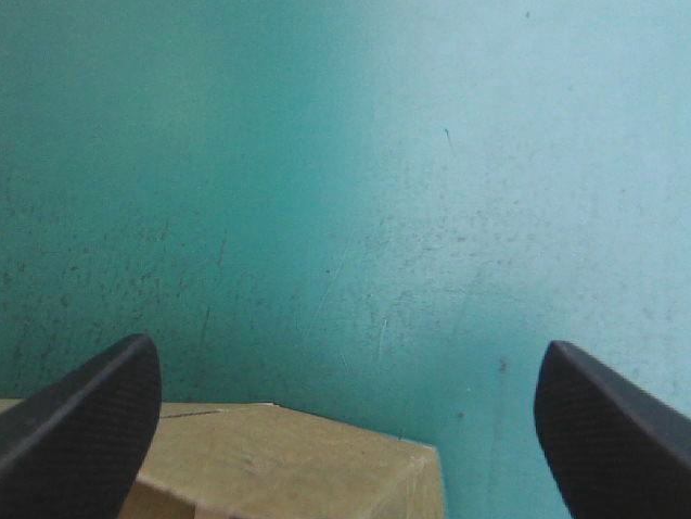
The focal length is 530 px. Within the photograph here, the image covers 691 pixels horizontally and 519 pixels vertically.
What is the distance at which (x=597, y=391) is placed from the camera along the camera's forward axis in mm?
99

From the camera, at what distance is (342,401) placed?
0.335 metres

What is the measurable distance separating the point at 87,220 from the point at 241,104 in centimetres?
14.7

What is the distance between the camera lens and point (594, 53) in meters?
0.317

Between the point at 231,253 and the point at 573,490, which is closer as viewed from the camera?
the point at 573,490

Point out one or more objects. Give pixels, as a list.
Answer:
- box [302,472]

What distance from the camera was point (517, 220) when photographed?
1.046ft

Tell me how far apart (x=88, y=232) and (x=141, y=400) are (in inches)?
12.97

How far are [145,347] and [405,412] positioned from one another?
23.5 centimetres

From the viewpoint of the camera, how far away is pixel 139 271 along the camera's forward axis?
38.6 cm

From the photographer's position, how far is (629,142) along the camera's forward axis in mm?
307

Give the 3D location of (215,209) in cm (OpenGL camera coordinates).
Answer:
(-9.2, 3.6, -37.5)

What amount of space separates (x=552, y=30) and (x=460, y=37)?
0.055 meters

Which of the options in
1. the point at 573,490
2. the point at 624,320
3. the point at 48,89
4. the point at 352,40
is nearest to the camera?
the point at 573,490

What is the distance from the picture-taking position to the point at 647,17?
0.311 meters

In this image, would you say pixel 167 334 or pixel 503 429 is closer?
pixel 503 429

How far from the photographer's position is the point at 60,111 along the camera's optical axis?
42.4 centimetres

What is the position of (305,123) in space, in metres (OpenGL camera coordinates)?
(-0.028, 0.094, -0.364)
